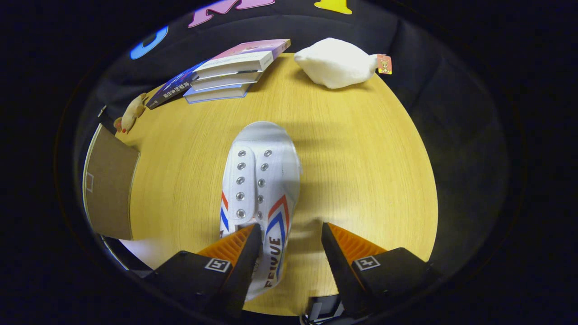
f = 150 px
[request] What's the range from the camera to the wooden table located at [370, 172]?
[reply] 19.5 centimetres, roughly.
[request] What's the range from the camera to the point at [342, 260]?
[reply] 7.7 centimetres, roughly.
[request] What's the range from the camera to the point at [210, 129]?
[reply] 23.7 centimetres, roughly.
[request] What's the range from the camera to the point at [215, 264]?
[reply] 6.2 centimetres, roughly.
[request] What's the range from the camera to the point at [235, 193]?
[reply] 14.0 centimetres, roughly.
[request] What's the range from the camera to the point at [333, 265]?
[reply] 8.8 centimetres, roughly.
